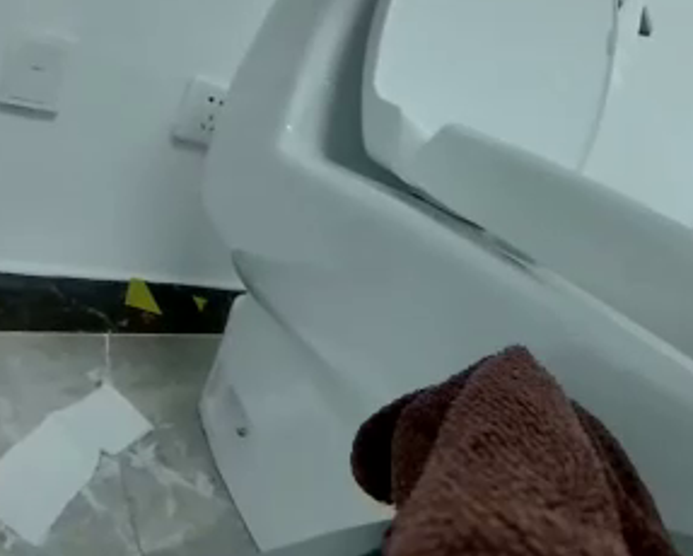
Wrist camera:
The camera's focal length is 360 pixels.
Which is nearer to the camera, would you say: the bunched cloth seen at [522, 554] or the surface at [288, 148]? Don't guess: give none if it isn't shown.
the bunched cloth seen at [522, 554]
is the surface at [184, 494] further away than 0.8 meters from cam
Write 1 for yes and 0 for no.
0
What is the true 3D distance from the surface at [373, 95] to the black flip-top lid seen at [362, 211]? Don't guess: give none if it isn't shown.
none
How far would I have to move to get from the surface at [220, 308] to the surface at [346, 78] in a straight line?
0.541 meters
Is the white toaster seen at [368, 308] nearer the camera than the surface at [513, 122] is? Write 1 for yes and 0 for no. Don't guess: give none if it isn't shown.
none
